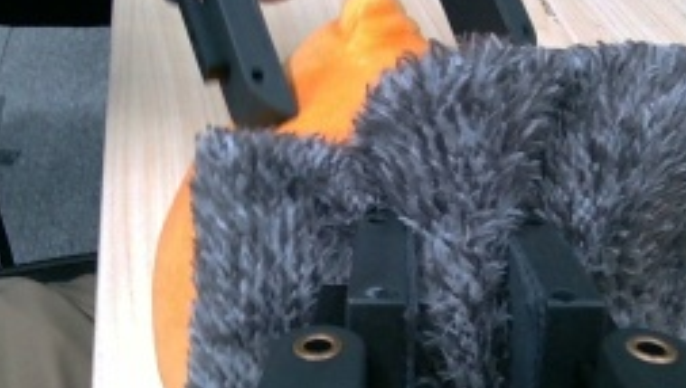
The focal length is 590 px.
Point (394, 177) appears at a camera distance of 8.7 cm.
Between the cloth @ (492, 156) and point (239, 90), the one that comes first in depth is the cloth @ (492, 156).
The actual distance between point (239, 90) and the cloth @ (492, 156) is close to 6.9 cm.
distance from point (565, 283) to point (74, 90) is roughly 157.1 cm
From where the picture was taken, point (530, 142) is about 8.7 cm away.
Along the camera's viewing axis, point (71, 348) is 31.4 cm out.
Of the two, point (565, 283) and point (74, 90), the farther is point (74, 90).
